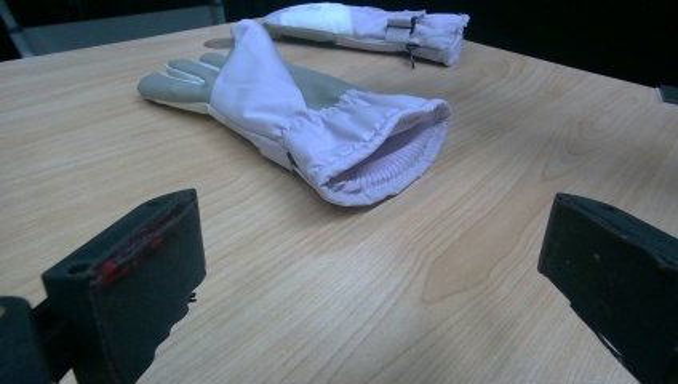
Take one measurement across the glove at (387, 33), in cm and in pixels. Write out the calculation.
Real size ≈ 23.3 cm
Edges: (264, 23), (461, 40)
Apparent size = √((461 - 264)² + (40 - 23)²) = 198 px
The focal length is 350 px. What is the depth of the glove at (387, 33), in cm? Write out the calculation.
Distance from the camera = focal length · real size / apparent size = 350 · 23.3 / 198 = 41.2 cm
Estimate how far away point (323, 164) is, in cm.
17.2
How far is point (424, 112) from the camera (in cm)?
19.9
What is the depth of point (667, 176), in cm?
22.1
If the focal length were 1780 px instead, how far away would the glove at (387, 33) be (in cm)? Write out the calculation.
Distance from the camera = focal length · real size / apparent size = 1780 · 23.3 / 198 = 209.5 cm
